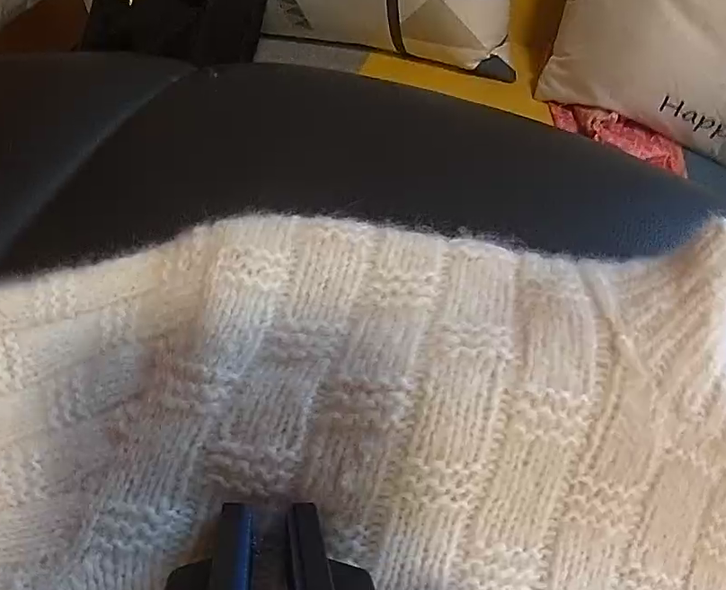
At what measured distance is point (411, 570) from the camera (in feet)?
0.36

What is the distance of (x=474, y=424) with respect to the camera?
0.410 feet

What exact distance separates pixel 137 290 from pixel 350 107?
0.13 meters

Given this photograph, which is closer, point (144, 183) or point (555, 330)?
point (555, 330)

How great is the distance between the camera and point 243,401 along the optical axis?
0.13 metres

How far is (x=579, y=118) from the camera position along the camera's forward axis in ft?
1.79

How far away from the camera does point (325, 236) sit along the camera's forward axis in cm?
15.0

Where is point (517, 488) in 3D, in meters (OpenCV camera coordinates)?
(0.036, 0.042, 0.118)

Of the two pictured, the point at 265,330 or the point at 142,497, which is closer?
the point at 142,497

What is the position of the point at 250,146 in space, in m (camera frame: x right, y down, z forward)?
(-0.043, -0.061, 0.215)

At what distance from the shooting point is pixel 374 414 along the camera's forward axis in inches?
4.99

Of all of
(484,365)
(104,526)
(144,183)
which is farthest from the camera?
(144,183)

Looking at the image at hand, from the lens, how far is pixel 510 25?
61.2 cm

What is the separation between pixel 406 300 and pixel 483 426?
0.125 feet

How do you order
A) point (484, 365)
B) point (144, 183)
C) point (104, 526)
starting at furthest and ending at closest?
point (144, 183) → point (484, 365) → point (104, 526)

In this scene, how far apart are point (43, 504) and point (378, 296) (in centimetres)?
10.0

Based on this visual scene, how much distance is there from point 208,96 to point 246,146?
5.2 cm

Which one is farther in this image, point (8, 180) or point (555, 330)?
point (8, 180)

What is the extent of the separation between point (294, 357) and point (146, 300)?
0.143 feet

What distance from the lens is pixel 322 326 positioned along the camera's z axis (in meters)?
0.14

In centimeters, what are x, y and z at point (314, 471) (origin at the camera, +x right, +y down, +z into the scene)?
(-1.0, 3.9, 11.9)

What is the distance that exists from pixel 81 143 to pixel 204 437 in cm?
17.8

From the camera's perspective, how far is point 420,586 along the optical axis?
0.350 feet
